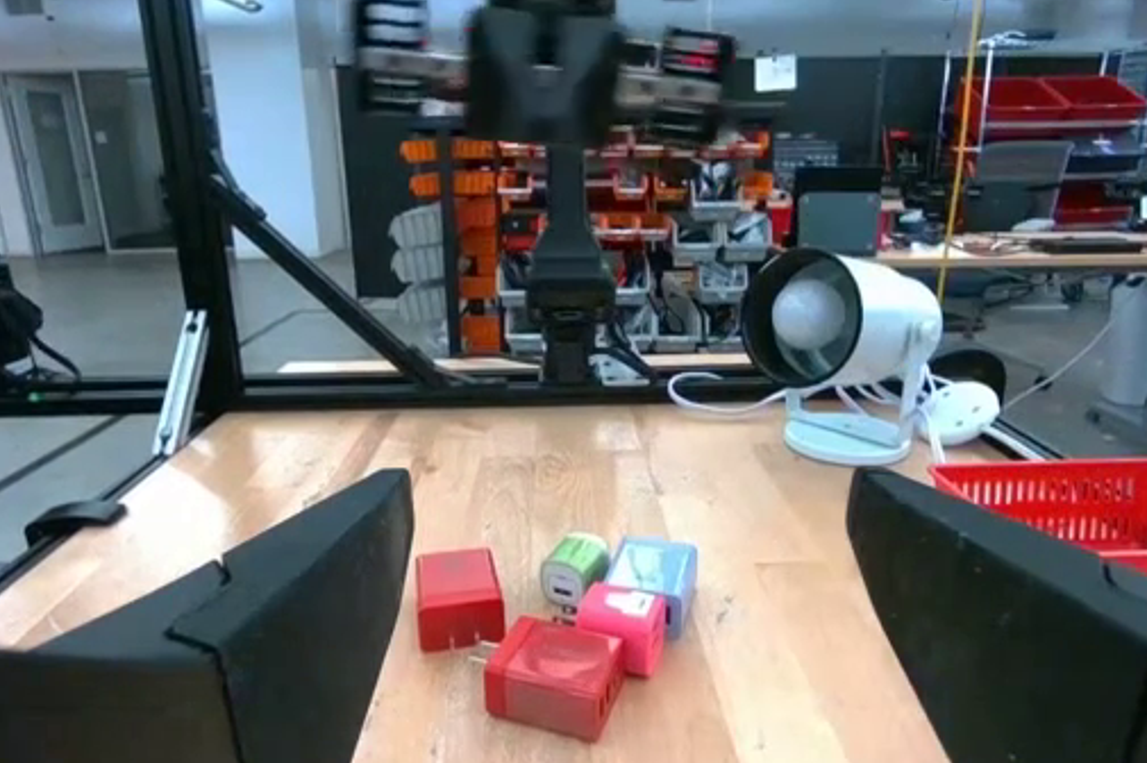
Operator: Seen from the camera, does reaching the red plug block at (459,598) from its left put the hand between the blue block at (652,568) and the red plug block at (459,598)? Answer in JSON.
Robot: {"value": "no"}
Operator: In a pixel editor, which arrow, right or left, would you hold to drag a marker placed on the red plug block at (459,598) over to the blue block at (652,568)? Answer in JSON.
Robot: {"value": "right"}
